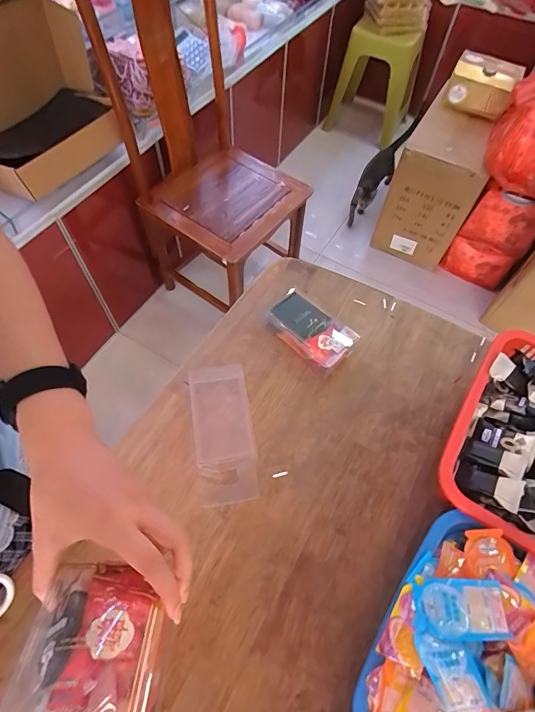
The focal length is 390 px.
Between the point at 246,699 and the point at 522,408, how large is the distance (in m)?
0.495

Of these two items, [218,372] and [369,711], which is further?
[218,372]

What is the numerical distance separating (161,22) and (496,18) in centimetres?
151.4

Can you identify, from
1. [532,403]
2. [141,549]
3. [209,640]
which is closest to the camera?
[141,549]

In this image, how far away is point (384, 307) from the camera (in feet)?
2.378

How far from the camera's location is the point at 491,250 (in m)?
1.549

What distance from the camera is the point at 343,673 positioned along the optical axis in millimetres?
466

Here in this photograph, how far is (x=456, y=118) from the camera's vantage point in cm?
147.1

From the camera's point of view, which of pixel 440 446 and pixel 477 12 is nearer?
pixel 440 446

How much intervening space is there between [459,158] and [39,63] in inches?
52.26

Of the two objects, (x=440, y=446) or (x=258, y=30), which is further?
(x=258, y=30)

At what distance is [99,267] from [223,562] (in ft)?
4.750

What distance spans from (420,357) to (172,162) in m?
1.003

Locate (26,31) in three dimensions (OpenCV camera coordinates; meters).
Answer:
(-0.621, -0.839, 1.019)

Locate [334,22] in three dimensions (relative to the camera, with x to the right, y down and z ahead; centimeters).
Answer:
(31.4, -155.4, 184.0)

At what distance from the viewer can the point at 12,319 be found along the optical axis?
0.330m

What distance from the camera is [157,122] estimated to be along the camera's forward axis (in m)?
1.156

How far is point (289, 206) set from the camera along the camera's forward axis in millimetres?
1264

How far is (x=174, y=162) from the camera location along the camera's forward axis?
4.071 ft

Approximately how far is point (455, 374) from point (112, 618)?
0.605 meters

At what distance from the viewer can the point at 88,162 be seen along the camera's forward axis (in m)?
1.131

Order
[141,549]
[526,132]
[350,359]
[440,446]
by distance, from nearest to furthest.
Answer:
[141,549]
[440,446]
[350,359]
[526,132]

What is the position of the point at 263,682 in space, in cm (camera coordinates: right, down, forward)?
(-0.5, 38.0, 45.9)
